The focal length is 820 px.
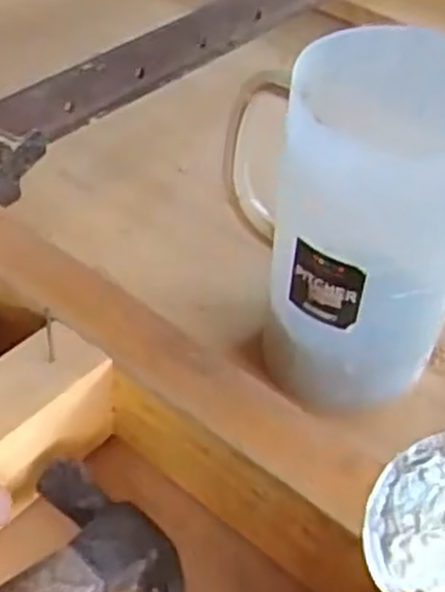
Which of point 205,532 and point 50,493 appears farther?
point 205,532

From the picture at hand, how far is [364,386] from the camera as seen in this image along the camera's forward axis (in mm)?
535

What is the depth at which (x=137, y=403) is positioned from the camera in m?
0.477

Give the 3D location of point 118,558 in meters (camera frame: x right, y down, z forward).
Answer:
(-0.053, 0.135, 0.411)

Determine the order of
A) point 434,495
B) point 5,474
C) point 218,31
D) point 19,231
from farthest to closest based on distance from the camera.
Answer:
point 218,31
point 19,231
point 5,474
point 434,495

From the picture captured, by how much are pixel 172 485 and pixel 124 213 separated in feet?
0.902

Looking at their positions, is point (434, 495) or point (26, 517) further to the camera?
point (26, 517)

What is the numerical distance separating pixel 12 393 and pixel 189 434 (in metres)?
0.102

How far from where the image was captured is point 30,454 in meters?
0.449

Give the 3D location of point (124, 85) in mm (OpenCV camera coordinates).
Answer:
(-78, -165, 650)

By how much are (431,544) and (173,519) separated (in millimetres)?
223

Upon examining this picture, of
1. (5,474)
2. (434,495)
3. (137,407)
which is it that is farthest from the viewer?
(137,407)

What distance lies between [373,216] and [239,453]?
0.485 feet

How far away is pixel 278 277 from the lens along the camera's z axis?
1.638ft

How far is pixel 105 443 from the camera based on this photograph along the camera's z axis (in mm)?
520

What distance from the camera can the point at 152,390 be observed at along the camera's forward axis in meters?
0.462

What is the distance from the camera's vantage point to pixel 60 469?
44.3 cm

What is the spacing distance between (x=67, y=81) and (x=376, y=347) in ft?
0.989

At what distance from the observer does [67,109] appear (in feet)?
2.029

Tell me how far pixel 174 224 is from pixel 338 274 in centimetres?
25.0

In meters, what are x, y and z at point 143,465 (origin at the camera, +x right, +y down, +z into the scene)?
(-0.049, 0.107, 0.503)

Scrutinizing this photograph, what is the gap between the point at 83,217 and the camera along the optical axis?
68.4cm
